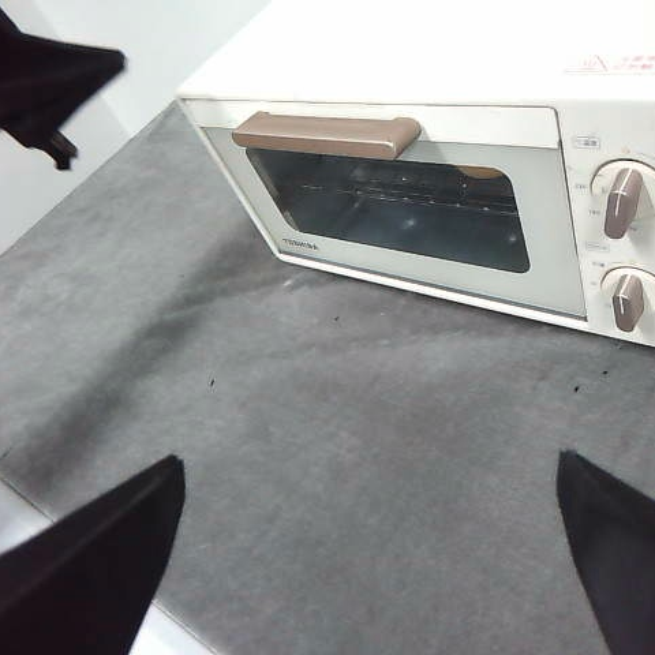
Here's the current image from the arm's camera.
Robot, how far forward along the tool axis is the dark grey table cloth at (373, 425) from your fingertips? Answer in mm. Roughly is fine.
Something like 293 millimetres.
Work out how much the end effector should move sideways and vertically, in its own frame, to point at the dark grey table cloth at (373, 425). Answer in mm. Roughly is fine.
The gripper should go 2 millimetres right and 161 millimetres down.
